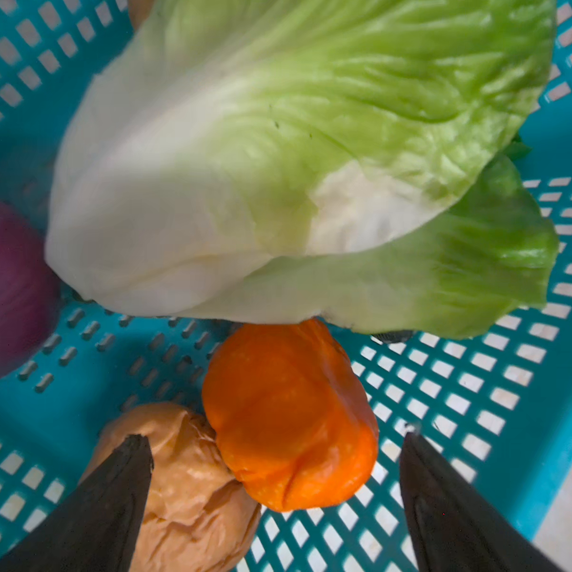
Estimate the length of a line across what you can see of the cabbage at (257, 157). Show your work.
True span ≈ 13.4 cm
Edges: (58, 157), (492, 157)
Apparent span = 492 - 58 = 434 px
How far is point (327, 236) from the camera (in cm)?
9.0
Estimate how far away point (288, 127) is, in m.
0.088
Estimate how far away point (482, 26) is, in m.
0.083
